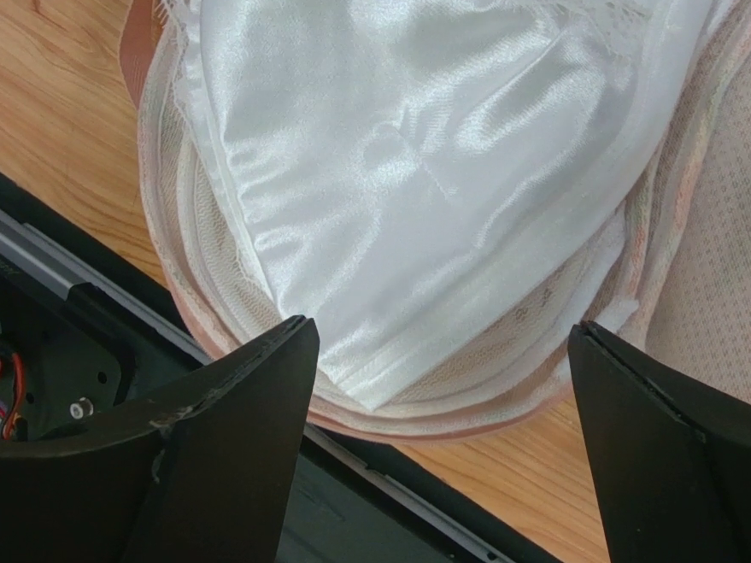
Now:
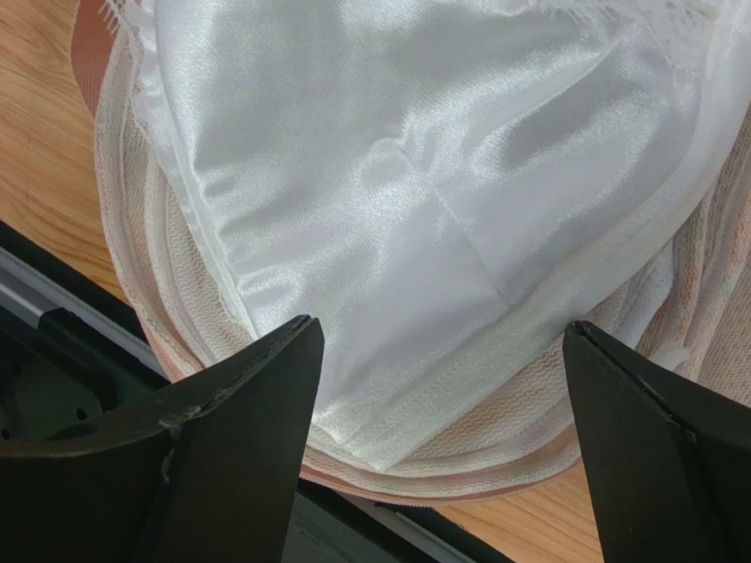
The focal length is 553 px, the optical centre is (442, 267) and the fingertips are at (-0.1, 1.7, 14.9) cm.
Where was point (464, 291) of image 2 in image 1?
[445, 247]
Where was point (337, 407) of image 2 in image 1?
[334, 349]
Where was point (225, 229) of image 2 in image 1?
[247, 194]
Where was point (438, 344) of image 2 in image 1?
[423, 293]
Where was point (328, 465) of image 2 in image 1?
[325, 408]
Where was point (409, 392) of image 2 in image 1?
[397, 337]
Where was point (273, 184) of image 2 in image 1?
[289, 156]
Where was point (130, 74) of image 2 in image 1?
[174, 63]
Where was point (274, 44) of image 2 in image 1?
[296, 37]
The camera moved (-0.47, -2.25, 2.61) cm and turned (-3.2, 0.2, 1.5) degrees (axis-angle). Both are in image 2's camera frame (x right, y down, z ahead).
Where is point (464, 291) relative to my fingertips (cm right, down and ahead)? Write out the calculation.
In image 1: (445, 247)
Lens distortion: small
Without the rotation = (445, 247) rotated by (3.2, -0.2, -1.5) degrees = (442, 216)
Shift in y = 216 - 291 = -75 px
Pixels from centre = 216 - 267 = -51 px
Depth = (focal length × move down - pixels from centre × move ahead) / shift = (553 × (-2.25) - (-51) × 2.61) / (-75) = (-1244.25 - (-133.11)) / (-75) = -1111.14 / (-75) = 14.8 cm
Right of the camera = (x - centre x) × depth / focal length = (464 - 442) × 14.8 / 553 = 0.6 cm
Down from the camera = (y - centre y) × depth / focal length = (291 - 267) × 14.8 / 553 = 0.6 cm
From the fingertips = (right, down, depth) - fingertips = (0.6, 0.6, 14.8) - (-0.1, 1.7, 14.9) = (0.7, -1.1, -0.1) cm
Is that point where the fingertips would close? maybe
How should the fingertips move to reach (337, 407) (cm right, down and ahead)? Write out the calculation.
In image 1: (334, 349)
Lens distortion: small
Without the rotation = (334, 349) rotated by (3.2, -0.2, -1.5) degrees = (335, 321)
Shift in y = 321 - 407 = -86 px
Pixels from centre = 321 - 267 = 54 px
Depth = (focal length × move down - pixels from centre × move ahead) / shift = (553 × (-2.25) - 54 × 2.61) / (-86) = (-1244.25 - 140.94) / (-86) = -1385.19 / (-86) = 16.1 cm
Right of the camera = (x - centre x) × depth / focal length = (337 - 442) × 16.1 / 553 = -3.1 cm
Down from the camera = (y - centre y) × depth / focal length = (407 - 267) × 16.1 / 553 = 4.1 cm
From the fingertips = (right, down, depth) - fingertips = (-3.1, 4.1, 16.1) - (-0.1, 1.7, 14.9) = (-3.0, 2.4, 1.2) cm
Is that point where the fingertips would close? no
